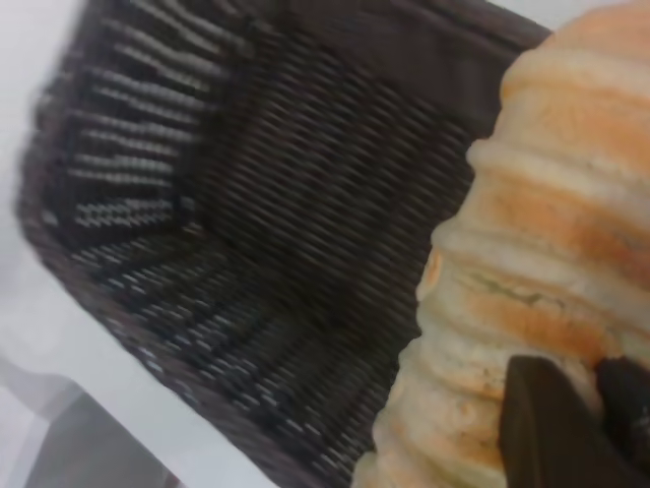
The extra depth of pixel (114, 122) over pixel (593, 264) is 0.229 metres.
